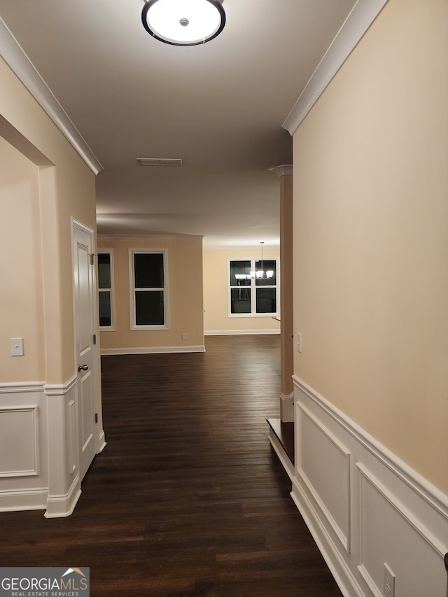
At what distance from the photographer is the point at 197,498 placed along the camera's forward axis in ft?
8.54

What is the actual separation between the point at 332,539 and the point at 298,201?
1998 millimetres

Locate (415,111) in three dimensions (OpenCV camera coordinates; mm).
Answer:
(616, -602, 1166)

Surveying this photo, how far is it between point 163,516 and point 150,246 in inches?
252

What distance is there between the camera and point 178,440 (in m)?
3.60

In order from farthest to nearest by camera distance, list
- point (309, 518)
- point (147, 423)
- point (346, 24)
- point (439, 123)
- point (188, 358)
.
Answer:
point (188, 358)
point (147, 423)
point (309, 518)
point (346, 24)
point (439, 123)

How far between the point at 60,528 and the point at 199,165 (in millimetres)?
2981

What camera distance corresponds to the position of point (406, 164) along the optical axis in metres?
1.22

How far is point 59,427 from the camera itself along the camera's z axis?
243 cm

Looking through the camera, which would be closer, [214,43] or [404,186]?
[404,186]

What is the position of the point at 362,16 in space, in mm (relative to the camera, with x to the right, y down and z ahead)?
(558, -1133, 1455)

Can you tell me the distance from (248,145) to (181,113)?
697 millimetres

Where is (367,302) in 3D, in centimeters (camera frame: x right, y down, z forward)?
(60, 2, 151)

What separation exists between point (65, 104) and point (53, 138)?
222 millimetres

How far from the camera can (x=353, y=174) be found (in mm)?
1617

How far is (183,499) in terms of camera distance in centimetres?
260

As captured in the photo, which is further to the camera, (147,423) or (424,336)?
(147,423)

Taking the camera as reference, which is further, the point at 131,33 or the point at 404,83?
the point at 131,33

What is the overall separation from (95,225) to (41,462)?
2049 millimetres

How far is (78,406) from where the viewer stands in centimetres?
274

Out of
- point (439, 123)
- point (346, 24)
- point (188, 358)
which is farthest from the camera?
point (188, 358)

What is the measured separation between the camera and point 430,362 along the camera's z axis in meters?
1.12

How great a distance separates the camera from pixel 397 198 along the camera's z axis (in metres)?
1.28
